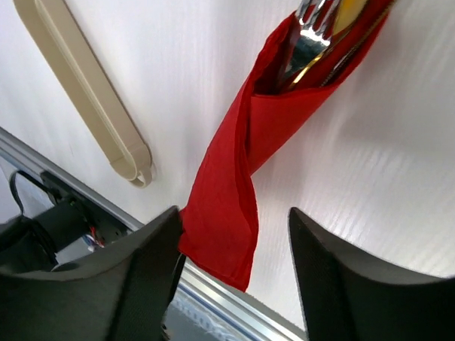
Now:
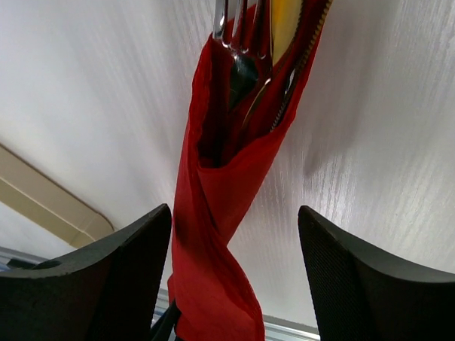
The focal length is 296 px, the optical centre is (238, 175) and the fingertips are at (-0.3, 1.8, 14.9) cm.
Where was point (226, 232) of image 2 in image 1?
[254, 161]
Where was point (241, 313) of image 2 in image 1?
[243, 225]
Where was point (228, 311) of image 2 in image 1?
[231, 225]
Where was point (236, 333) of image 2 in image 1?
[232, 244]
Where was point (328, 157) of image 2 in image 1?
[360, 144]
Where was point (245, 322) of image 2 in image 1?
[243, 235]
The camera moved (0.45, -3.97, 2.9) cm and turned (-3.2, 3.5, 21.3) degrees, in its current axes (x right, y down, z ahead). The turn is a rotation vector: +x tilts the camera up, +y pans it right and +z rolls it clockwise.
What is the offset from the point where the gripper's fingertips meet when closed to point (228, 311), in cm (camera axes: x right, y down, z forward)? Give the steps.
Match in image 1: (231, 225)
Lens distortion: small
Corrected for the turn = (231, 225) rotated by (3.2, -3.5, -21.3) degrees = (229, 211)
Shift in y = 211 - 311 = -100 px
Pixels from centre = 211 - 175 = 36 px
Depth = (focal length × move down - pixels from centre × move ahead) / shift = (296 × (-3.97) - 36 × 2.9) / (-100) = (-1175.12 - 104.4) / (-100) = -1279.52 / (-100) = 12.8 cm
Right of the camera = (x - centre x) × depth / focal length = (228 - 238) × 12.8 / 296 = -0.4 cm
Down from the camera = (y - centre y) × depth / focal length = (311 - 175) × 12.8 / 296 = 5.9 cm
Offset = (right, down, depth) - fingertips = (-0.4, 5.9, 12.8) - (-0.3, 1.8, 14.9) = (-0.1, 4.1, -2.1) cm
Between the fingers? maybe
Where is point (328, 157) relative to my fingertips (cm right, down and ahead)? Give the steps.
Match in image 1: (360, 144)
Lens distortion: small
Corrected for the turn = (360, 144) rotated by (3.2, -3.5, -21.3) degrees = (319, 90)
Shift in y = 90 - 157 = -67 px
Pixels from centre = 90 - 175 = -85 px
Depth = (focal length × move down - pixels from centre × move ahead) / shift = (296 × (-3.97) - (-85) × 2.9) / (-67) = (-1175.12 - (-246.5)) / (-67) = -928.62 / (-67) = 13.9 cm
Right of the camera = (x - centre x) × depth / focal length = (328 - 238) × 13.9 / 296 = 4.2 cm
Down from the camera = (y - centre y) × depth / focal length = (157 - 175) × 13.9 / 296 = -0.8 cm
Offset = (right, down, depth) - fingertips = (4.2, -0.8, 13.9) - (-0.3, 1.8, 14.9) = (4.5, -2.6, -1.0) cm
Between the fingers? no
